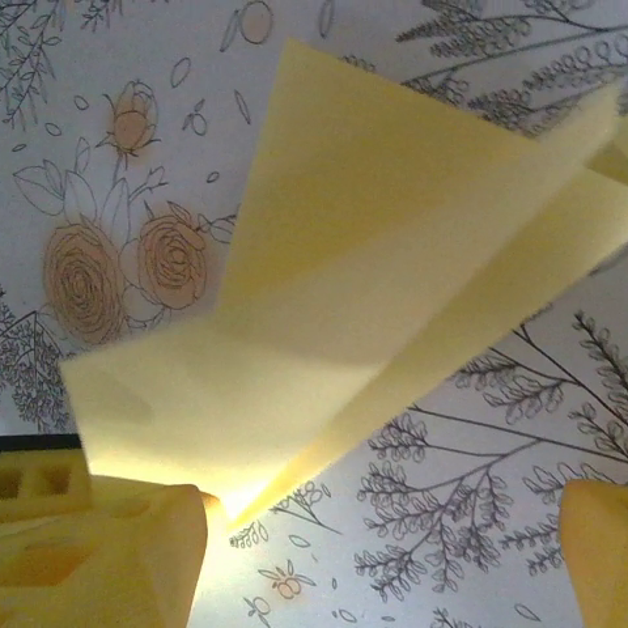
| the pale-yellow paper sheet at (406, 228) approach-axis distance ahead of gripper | 3.4 cm |
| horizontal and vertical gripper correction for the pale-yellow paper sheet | right by 0.5 cm, up by 4.3 cm |
